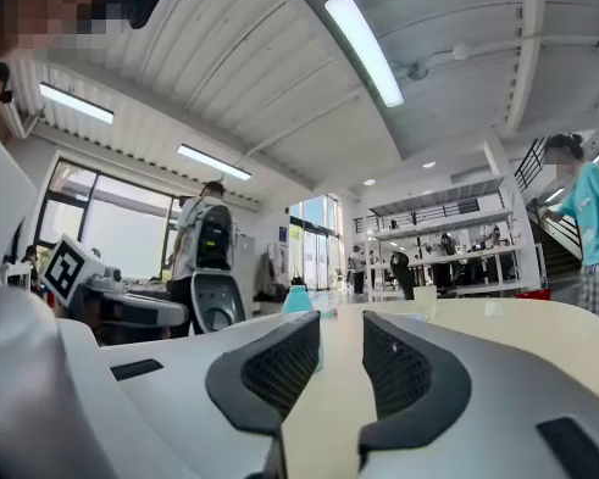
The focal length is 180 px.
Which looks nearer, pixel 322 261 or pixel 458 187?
pixel 458 187

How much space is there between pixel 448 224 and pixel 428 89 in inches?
67.31

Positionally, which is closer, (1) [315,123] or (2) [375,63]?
(2) [375,63]

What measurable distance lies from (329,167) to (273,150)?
43.34 inches

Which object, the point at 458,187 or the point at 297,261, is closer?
the point at 458,187

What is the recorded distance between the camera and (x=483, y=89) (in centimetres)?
110.0

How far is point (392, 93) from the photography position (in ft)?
4.239

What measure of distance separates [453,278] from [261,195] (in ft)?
14.844

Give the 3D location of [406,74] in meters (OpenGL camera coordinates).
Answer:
(1.087, 1.791, -1.318)

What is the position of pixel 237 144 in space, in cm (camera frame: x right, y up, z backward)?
(-99.4, 142.6, -260.6)

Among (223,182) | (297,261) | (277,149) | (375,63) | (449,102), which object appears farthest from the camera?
(297,261)

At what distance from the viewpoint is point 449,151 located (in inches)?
83.08

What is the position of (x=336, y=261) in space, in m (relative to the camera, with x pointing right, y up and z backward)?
(1.198, -0.742, -6.008)

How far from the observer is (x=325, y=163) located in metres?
3.194

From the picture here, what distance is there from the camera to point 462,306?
0.518 metres

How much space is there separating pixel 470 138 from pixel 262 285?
5.499 m

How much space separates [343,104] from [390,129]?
2.859 feet

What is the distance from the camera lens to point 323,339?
1.430 feet

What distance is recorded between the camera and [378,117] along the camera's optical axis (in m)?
1.814

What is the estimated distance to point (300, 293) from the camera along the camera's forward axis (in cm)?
30.9

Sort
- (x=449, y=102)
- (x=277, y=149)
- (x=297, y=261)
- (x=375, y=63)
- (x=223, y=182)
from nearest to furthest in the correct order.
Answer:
(x=375, y=63) < (x=449, y=102) < (x=277, y=149) < (x=223, y=182) < (x=297, y=261)

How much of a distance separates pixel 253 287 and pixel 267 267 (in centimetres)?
73.6

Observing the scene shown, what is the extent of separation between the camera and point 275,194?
461.7 cm
